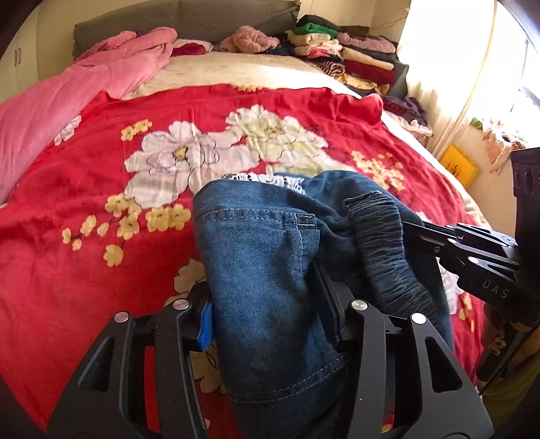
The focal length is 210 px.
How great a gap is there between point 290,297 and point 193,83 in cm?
67.0

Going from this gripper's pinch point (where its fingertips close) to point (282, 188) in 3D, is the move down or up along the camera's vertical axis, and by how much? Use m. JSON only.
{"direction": "up", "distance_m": 0.053}

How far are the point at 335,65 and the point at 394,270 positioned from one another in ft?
5.347

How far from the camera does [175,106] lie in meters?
0.295

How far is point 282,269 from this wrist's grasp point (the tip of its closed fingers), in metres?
0.028

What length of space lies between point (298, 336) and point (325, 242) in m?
0.056

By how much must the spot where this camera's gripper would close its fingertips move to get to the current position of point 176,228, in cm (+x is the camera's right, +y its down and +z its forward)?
(-8.1, -2.4, 3.8)

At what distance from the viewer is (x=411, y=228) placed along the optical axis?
0.412 ft

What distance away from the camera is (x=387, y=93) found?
4.393 ft

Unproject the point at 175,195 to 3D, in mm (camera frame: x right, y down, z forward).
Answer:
(-93, -21, 190)

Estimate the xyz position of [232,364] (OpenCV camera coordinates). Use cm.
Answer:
(-1.6, 6.6, 7.4)

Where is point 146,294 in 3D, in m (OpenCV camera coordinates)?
(-0.093, 0.060, 0.129)

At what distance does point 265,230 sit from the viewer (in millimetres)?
113

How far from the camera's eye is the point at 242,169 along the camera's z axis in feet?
0.743

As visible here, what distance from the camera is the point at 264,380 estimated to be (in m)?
0.070

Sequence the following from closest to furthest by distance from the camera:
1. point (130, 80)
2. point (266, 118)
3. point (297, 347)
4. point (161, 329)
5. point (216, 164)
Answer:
point (161, 329)
point (297, 347)
point (216, 164)
point (266, 118)
point (130, 80)

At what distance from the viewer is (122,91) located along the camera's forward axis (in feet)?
1.347

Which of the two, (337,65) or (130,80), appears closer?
(130,80)

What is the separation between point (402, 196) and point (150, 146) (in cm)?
35.1

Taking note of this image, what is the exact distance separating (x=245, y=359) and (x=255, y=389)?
0.016 meters

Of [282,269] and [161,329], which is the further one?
[282,269]

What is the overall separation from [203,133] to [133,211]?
5.79 inches

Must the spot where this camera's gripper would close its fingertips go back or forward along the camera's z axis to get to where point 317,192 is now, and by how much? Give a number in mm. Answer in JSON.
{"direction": "forward", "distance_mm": 37}

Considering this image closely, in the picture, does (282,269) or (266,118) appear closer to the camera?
(282,269)

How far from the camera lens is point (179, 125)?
0.838 ft

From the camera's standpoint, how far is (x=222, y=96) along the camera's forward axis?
13.63 inches

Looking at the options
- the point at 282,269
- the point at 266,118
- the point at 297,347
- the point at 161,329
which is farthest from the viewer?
the point at 266,118
